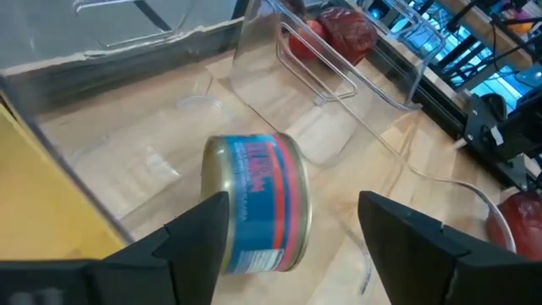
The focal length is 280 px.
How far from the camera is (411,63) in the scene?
47.7 cm

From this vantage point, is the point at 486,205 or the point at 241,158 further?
the point at 486,205

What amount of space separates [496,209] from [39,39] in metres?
0.50

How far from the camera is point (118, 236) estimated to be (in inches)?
6.56

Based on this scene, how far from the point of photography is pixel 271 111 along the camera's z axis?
0.29 metres

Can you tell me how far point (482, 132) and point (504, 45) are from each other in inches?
51.41

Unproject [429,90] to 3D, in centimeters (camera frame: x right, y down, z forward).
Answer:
(27.8, -11.5, 48.2)

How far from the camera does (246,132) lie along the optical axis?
257 mm

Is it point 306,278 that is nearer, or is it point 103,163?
point 103,163

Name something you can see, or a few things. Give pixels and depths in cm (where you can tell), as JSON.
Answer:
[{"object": "clear bin", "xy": [101, 127]}, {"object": "tin can", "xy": [257, 199], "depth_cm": 12.8}]

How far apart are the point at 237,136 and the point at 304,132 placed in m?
0.15

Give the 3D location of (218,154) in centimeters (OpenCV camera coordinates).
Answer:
(-2.7, 0.0, 13.8)

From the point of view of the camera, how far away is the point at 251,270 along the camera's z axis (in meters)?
0.14

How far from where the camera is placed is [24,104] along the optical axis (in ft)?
0.58

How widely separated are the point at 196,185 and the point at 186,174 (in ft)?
0.04

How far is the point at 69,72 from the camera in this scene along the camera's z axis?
7.69 inches

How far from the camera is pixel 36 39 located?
0.20m

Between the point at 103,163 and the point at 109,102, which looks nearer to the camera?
the point at 103,163
